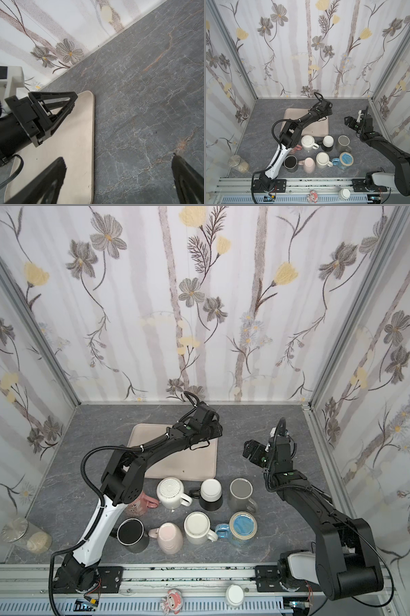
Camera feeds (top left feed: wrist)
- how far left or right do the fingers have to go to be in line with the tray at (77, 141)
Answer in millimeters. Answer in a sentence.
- The lateral move that lines the hand up with the tray at (77, 141) is 107 mm to the left.
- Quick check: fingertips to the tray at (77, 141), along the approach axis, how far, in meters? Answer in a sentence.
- The gripper's remaining advance to be level with the tray at (77, 141) is 0.167 m.
